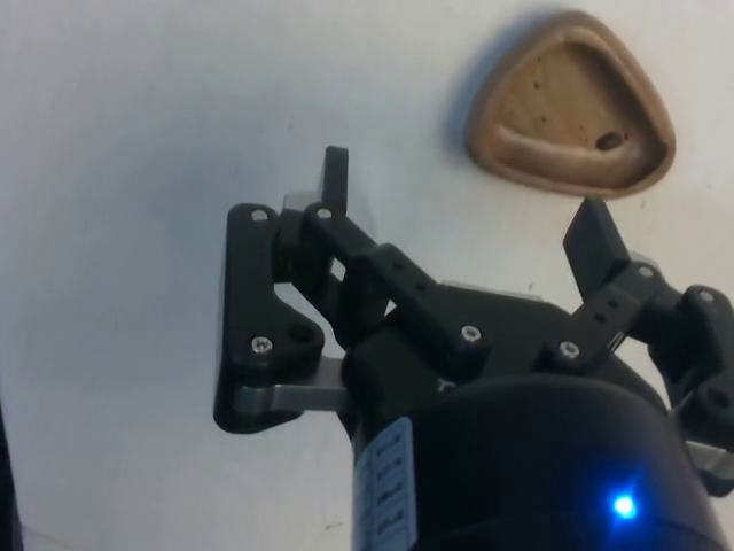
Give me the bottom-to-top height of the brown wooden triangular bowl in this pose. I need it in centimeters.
I'd say 1.5 cm.
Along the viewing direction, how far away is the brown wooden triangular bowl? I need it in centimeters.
32.1 cm, roughly.
